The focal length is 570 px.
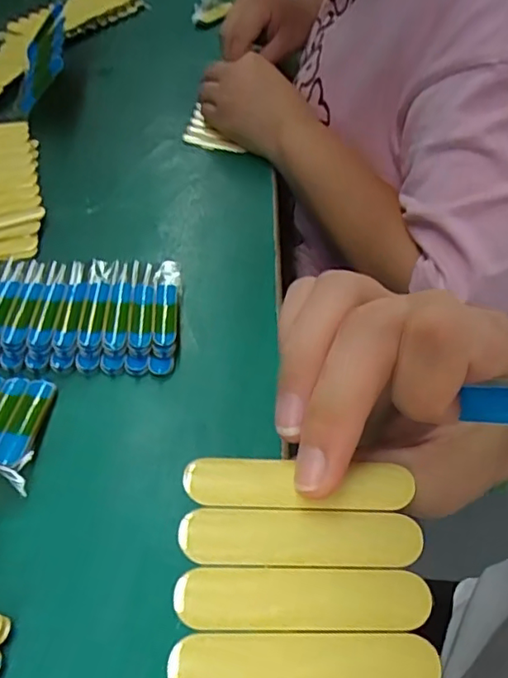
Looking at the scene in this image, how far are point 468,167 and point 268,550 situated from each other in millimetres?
327

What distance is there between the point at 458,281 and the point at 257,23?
0.344m

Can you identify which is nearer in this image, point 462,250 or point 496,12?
point 496,12

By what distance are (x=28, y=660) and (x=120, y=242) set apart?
0.298 meters

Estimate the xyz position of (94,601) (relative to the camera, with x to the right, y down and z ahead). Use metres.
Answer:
(-0.080, 0.133, 0.274)

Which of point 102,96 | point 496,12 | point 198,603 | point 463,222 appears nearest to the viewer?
point 198,603

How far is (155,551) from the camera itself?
29.4 centimetres

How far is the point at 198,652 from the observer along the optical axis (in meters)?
0.123

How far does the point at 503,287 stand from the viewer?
1.349ft

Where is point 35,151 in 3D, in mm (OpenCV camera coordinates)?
(-186, -155, 527)

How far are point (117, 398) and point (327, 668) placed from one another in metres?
0.265

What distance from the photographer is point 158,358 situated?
1.228ft

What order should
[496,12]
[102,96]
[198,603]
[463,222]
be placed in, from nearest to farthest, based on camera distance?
[198,603], [496,12], [463,222], [102,96]

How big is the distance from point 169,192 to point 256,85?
11.5 cm

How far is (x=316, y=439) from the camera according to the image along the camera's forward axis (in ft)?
0.473

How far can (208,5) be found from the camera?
2.410 ft

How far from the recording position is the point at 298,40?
2.034 ft

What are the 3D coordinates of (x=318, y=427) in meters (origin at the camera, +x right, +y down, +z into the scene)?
(0.017, 0.024, 0.145)

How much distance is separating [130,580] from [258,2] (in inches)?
20.80

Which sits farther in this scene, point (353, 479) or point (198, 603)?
point (353, 479)

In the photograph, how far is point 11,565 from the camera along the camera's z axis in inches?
11.19

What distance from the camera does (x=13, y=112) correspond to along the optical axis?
0.574 m

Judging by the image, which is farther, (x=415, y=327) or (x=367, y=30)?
(x=367, y=30)
